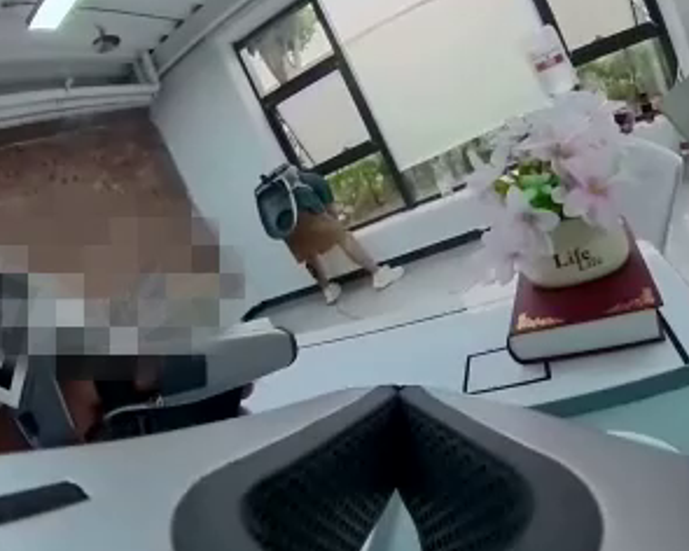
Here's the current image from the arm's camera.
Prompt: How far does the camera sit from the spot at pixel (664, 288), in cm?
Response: ~31 centimeters.

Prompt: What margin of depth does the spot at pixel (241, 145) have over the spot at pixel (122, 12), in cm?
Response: ~106 centimeters.

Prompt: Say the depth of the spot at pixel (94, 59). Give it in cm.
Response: ~266 centimeters.

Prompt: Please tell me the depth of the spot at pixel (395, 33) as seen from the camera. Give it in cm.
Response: ~257 centimeters.

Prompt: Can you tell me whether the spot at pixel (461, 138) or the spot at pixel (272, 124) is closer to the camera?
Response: The spot at pixel (461, 138).

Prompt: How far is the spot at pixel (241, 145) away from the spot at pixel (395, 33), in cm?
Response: ~179 centimeters.

